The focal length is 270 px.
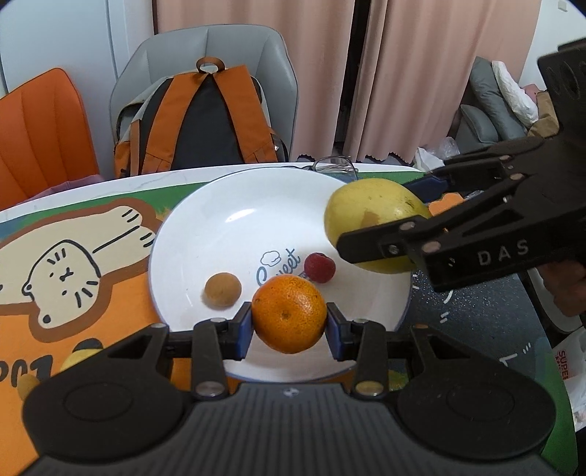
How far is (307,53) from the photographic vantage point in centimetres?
109.5

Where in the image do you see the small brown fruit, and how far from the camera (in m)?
(222, 289), 0.195 m

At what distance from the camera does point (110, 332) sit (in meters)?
0.187

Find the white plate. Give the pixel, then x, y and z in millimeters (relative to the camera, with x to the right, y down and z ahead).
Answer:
[220, 226], at (-65, -17, 249)

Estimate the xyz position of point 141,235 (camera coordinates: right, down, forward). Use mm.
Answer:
(-157, -9, 257)

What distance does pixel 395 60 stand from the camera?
3.750 ft

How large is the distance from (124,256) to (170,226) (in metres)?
0.074

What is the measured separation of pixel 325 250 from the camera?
0.827 feet

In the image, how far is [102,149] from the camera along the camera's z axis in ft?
2.356

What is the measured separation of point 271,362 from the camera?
6.55 inches

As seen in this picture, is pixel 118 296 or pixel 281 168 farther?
pixel 281 168

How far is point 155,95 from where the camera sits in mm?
501

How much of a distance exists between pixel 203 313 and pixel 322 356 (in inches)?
3.68

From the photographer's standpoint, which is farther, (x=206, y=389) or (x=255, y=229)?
(x=255, y=229)

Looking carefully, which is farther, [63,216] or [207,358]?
[63,216]

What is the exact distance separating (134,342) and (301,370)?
0.104 m

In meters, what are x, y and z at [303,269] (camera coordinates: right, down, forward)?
(0.012, 0.021, 0.237)

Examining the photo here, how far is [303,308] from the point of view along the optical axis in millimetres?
138

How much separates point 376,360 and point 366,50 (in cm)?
151.7
